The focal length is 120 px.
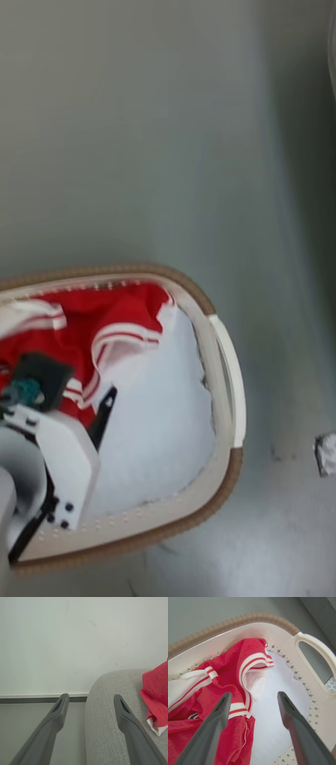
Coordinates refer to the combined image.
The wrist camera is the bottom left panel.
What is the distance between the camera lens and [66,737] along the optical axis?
51.0cm

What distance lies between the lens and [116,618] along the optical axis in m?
0.476

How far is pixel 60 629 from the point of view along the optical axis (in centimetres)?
49.6

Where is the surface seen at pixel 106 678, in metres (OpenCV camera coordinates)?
(0.063, -0.008, 0.318)

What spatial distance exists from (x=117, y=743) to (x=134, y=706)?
76mm

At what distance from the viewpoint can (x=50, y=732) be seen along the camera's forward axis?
2.81 inches

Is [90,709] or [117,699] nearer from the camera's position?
[117,699]

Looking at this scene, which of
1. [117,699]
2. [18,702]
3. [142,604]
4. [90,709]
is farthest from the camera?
[18,702]

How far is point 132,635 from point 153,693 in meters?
0.405

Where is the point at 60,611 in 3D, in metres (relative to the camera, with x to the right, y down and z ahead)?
(-0.089, -0.265, 0.463)

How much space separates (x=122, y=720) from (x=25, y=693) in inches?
26.95

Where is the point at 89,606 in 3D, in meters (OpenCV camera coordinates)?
(0.023, -0.285, 0.455)

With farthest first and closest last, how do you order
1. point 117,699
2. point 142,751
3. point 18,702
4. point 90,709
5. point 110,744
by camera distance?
point 18,702 → point 90,709 → point 110,744 → point 117,699 → point 142,751

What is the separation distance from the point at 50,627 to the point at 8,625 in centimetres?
16.4

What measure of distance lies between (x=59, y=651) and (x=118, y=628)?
0.914ft

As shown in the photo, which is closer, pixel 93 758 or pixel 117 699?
pixel 117 699

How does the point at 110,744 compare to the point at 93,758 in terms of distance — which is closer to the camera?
the point at 110,744

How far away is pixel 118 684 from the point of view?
0.272 metres

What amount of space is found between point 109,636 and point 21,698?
57.0cm

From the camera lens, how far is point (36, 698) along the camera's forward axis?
0.685m

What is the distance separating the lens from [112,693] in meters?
0.255

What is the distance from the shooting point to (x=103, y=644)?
0.532m

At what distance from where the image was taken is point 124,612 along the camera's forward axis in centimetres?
46.5
